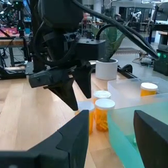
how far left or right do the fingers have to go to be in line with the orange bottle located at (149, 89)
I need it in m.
It's 0.144 m right.
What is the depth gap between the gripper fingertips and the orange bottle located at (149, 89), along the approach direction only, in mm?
Roughly 349 mm ahead of the tips.
